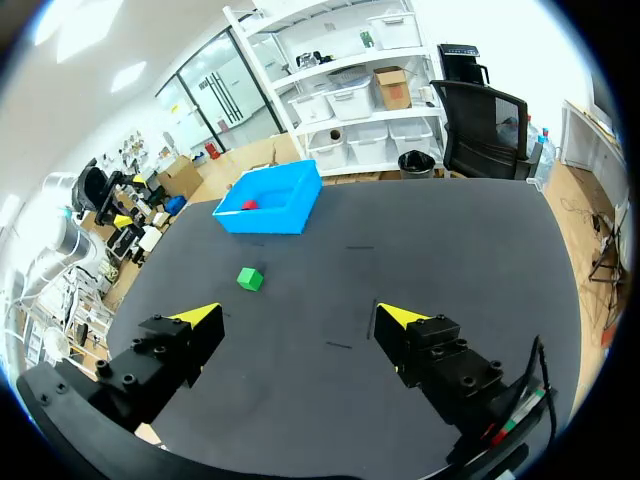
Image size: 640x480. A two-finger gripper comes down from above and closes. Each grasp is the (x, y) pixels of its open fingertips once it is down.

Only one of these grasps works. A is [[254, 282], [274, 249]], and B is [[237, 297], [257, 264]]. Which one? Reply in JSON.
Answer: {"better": "B", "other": "finger_hits_object"}

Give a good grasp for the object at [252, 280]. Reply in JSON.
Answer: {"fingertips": [[243, 296], [261, 267]]}

